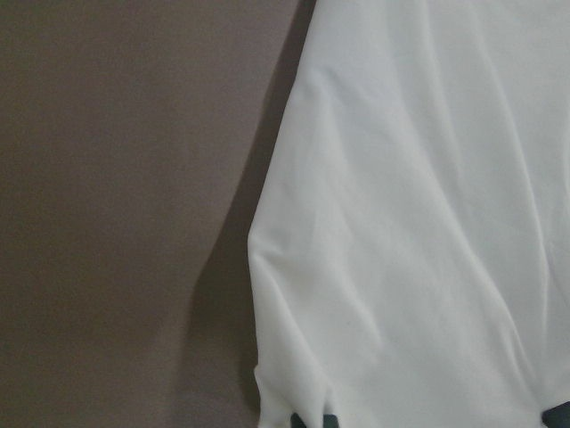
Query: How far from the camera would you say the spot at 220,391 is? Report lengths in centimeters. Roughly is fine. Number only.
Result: 17
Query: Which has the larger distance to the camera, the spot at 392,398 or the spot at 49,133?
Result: spot at 392,398
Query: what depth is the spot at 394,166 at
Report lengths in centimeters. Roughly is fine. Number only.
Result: 22
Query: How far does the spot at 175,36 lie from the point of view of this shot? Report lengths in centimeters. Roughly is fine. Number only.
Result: 17
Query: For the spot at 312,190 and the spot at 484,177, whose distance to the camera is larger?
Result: spot at 484,177
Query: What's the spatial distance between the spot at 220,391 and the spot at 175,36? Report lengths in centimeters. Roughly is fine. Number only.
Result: 15
